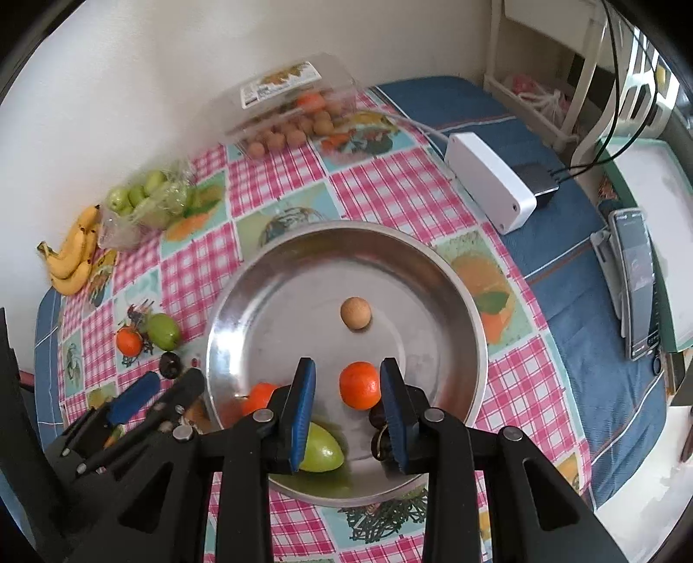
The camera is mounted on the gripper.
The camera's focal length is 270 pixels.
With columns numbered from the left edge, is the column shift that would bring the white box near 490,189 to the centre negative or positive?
Negative.
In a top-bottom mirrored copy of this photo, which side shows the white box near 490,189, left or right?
Right.
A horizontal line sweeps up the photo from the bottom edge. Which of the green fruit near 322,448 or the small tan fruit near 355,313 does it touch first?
The green fruit.
